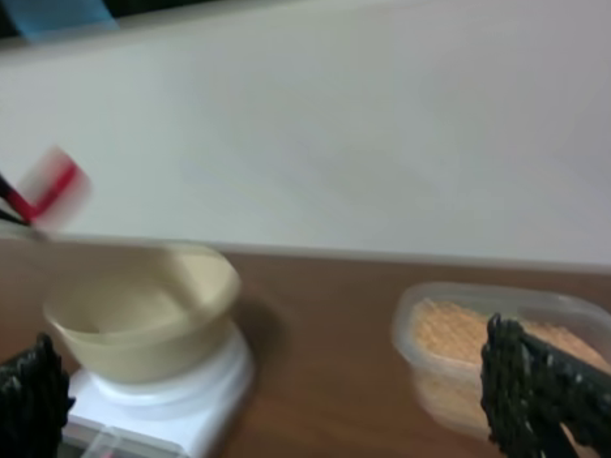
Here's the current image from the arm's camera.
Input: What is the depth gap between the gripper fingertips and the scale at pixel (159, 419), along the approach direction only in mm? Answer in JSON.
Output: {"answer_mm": 172}
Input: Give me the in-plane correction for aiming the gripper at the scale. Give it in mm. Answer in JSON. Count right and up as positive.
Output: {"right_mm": -84, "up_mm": -217}
